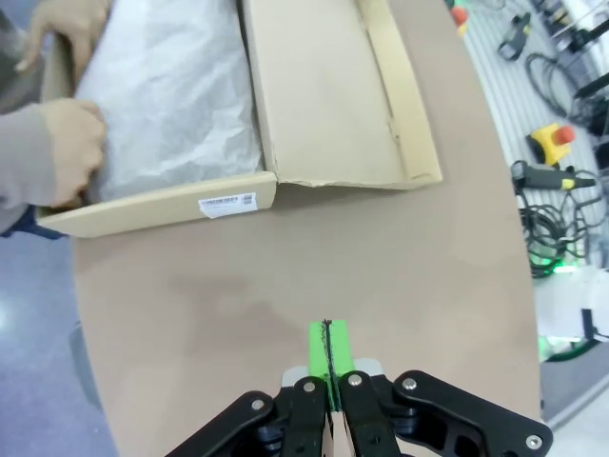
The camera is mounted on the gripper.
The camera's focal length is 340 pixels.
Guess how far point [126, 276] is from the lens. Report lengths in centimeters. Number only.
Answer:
34.2
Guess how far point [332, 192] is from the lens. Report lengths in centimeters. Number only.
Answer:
39.8
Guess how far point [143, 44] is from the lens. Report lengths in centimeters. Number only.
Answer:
28.4
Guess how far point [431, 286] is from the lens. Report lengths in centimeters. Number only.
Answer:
41.0
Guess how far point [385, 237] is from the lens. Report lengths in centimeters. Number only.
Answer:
40.5
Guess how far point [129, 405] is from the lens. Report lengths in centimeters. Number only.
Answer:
32.6
